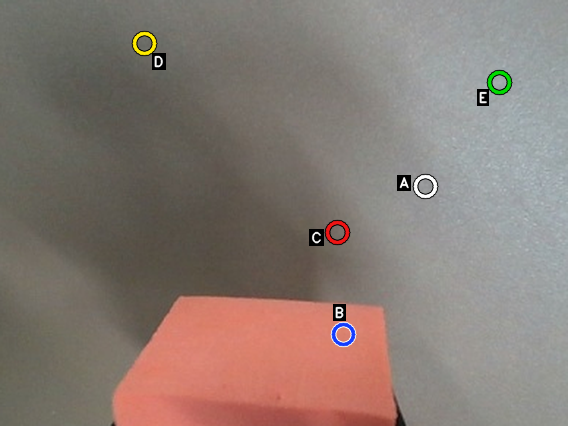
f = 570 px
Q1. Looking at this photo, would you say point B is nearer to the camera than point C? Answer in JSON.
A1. {"estimate": true}

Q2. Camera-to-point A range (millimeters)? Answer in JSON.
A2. {"estimate_mm": 206}

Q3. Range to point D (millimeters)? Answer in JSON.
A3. {"estimate_mm": 207}

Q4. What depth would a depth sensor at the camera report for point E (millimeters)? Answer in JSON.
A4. {"estimate_mm": 194}

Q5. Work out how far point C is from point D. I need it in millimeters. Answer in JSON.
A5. {"estimate_mm": 100}

